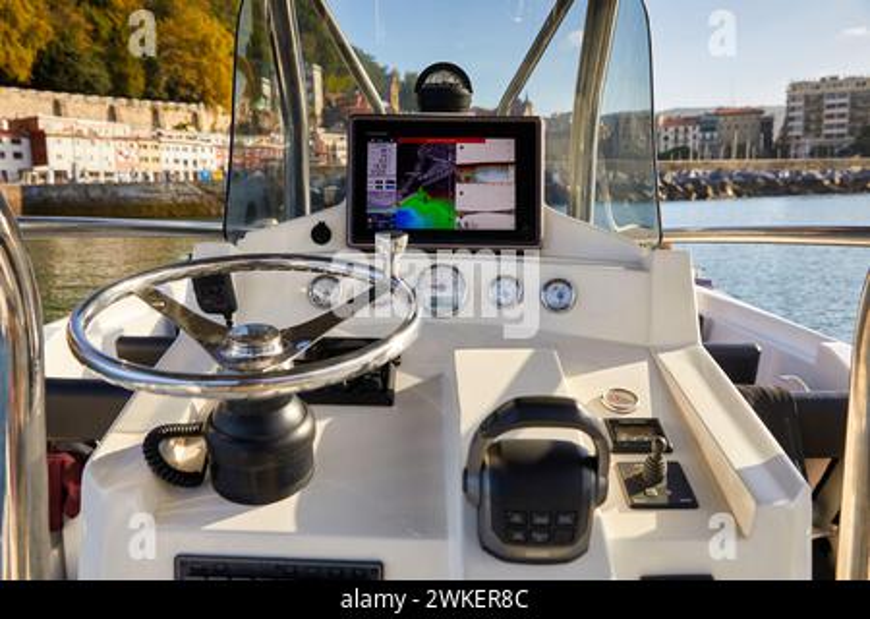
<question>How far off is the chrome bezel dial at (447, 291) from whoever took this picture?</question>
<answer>6 feet</answer>
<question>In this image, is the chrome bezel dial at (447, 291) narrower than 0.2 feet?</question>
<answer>nope</answer>
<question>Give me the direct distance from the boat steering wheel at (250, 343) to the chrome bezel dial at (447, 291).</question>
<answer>2 feet</answer>
